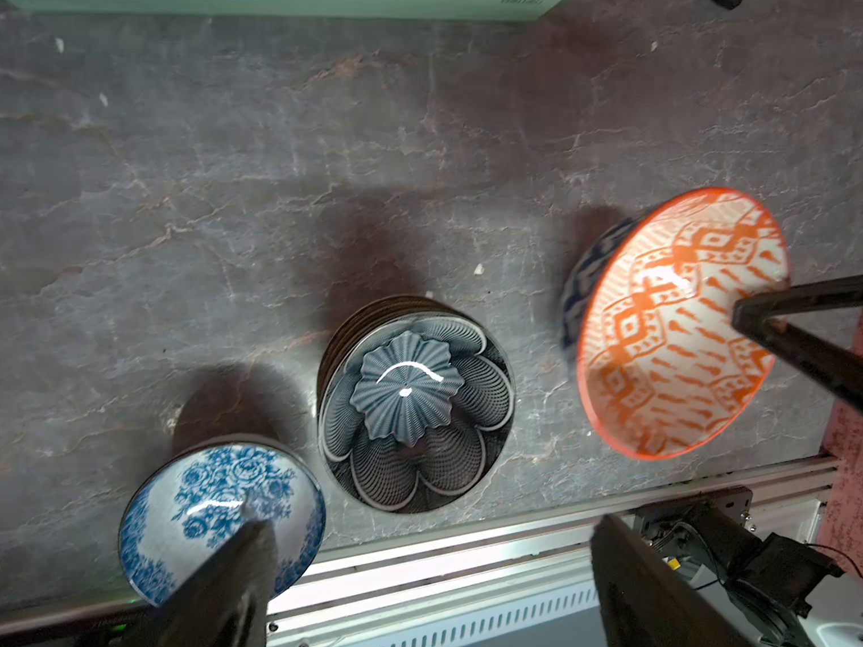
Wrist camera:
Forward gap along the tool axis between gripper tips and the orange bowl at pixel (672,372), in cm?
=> about 12cm
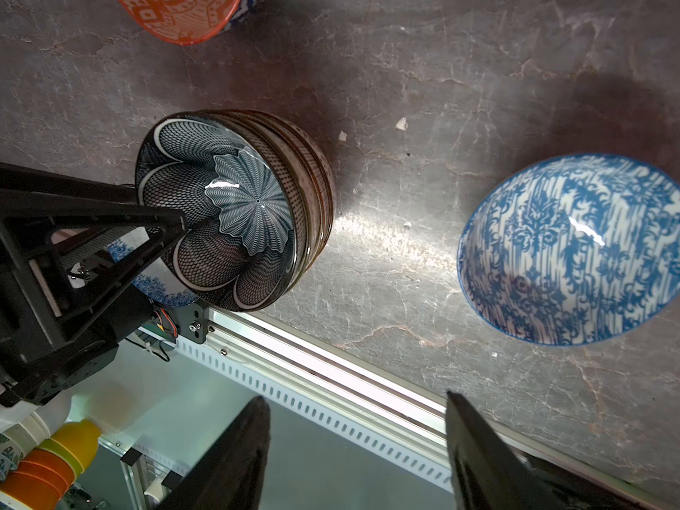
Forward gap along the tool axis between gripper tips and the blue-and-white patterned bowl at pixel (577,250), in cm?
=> about 12cm
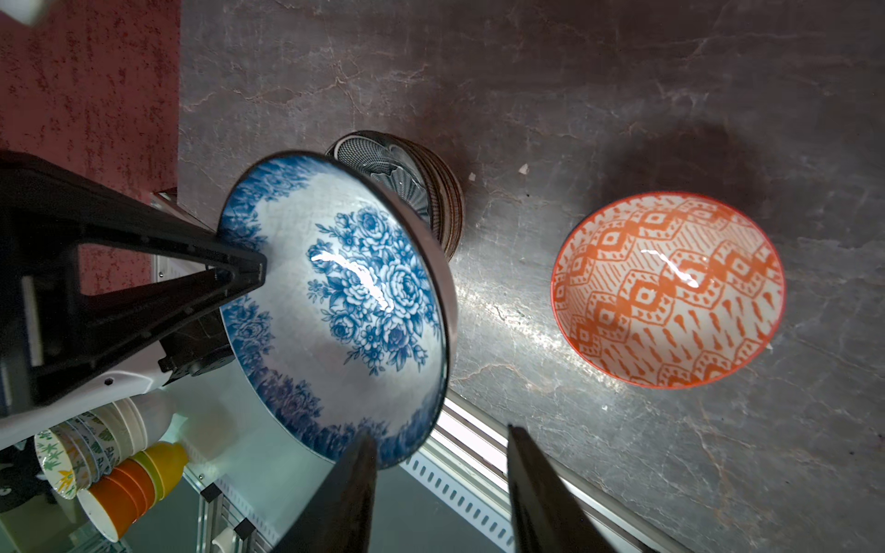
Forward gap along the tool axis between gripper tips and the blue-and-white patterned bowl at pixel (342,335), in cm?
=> about 7cm
